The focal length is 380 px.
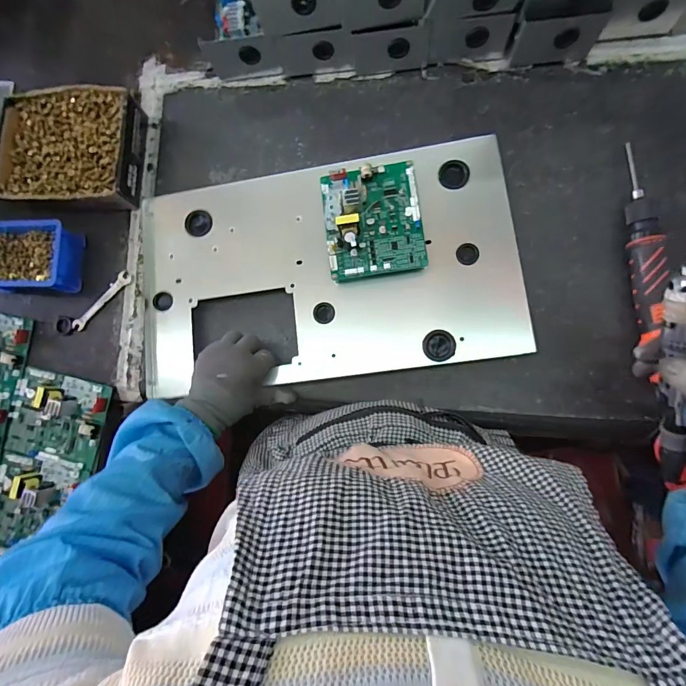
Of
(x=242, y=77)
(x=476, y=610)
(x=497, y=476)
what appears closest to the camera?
(x=476, y=610)

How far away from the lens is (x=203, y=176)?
61.3cm

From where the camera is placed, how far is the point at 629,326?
504mm

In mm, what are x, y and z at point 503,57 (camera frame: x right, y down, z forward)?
(238, -424, 572)

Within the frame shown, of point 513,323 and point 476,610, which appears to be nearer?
point 476,610

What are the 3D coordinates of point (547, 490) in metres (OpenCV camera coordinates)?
(0.141, 0.102, 0.264)

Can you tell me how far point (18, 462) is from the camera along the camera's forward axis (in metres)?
0.595

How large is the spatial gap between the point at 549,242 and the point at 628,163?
145mm

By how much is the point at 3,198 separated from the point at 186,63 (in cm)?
36.7

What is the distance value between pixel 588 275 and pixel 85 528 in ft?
2.082

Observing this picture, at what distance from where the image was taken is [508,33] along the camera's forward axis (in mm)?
549

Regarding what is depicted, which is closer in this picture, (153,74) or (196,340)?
(196,340)

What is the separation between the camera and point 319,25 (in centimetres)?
51.8

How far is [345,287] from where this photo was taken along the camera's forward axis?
53.9cm

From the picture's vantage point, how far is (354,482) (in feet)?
0.783

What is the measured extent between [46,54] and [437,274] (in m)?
0.815

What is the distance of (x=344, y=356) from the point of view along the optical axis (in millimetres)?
529

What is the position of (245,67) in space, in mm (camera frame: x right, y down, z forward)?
(-156, -443, 618)

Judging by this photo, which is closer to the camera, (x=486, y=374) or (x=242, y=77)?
(x=486, y=374)

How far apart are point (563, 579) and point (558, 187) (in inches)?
20.70

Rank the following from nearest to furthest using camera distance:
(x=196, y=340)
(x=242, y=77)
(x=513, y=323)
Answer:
(x=513, y=323)
(x=196, y=340)
(x=242, y=77)

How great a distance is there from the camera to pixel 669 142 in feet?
1.764

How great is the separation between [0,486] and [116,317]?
0.318 metres
